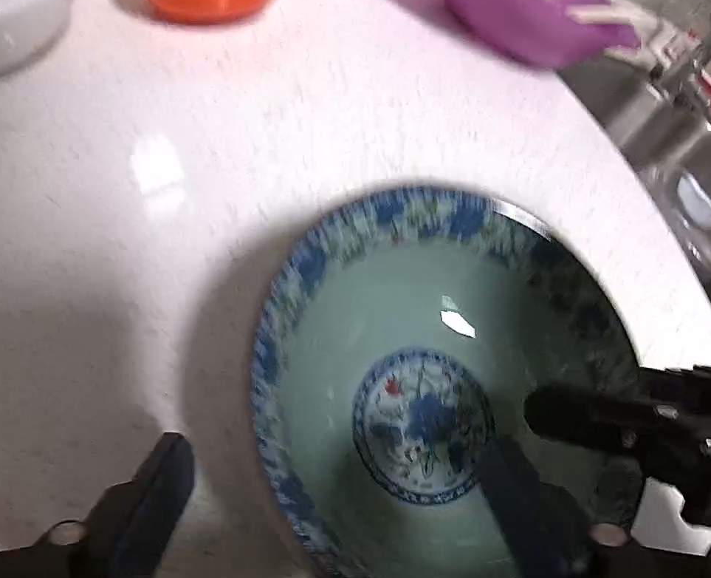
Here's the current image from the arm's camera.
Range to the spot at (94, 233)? Roughly 5.5 in.
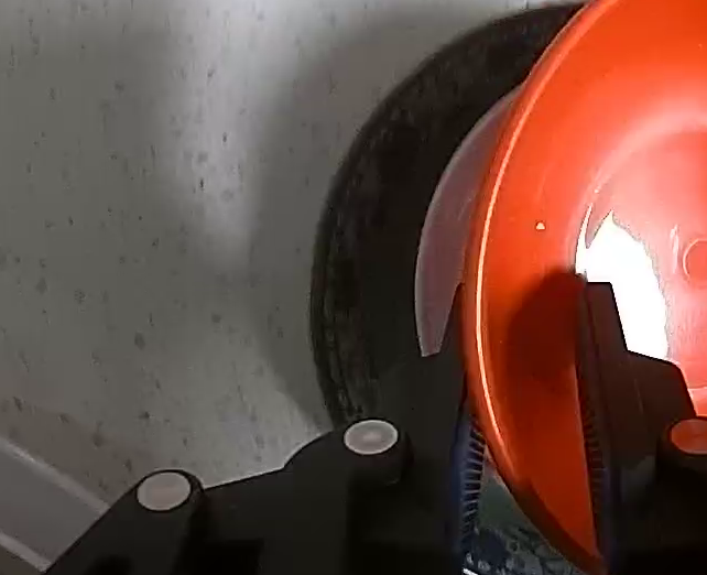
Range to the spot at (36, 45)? Roughly 7.2 in.
